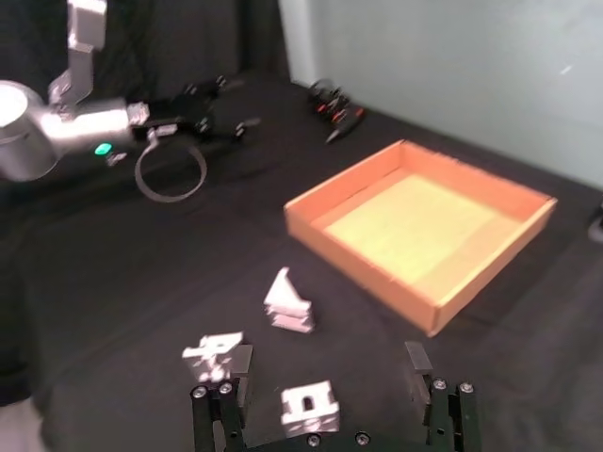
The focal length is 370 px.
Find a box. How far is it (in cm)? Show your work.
Pixel: (420, 220)
Endpoints: (353, 165), (498, 272)
Span in pixels = √((498 - 353)² + (272 - 165)²) = 180 px
Real span ≈ 20.5 cm
Distance from the camera = focal length · real span / span in pixels = 370 · 20.5 / 180 = 42.1 cm
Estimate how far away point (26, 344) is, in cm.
35.4
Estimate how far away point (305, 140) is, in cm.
60.9
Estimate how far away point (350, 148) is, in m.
0.58
